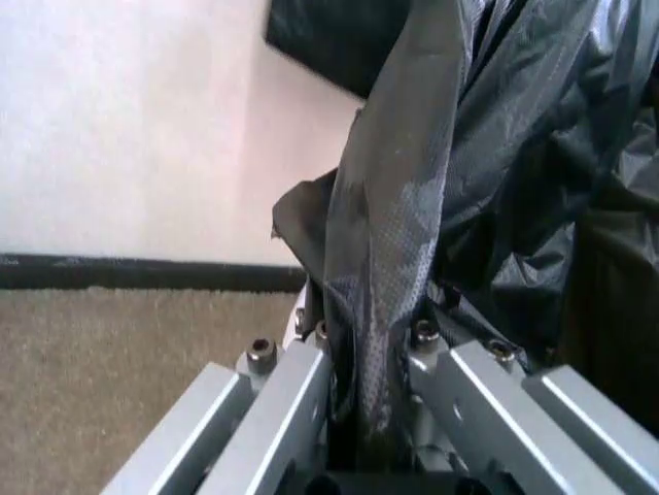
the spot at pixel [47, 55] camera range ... 270 mm
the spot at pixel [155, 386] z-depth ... 444 mm
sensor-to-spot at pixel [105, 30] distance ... 268 mm
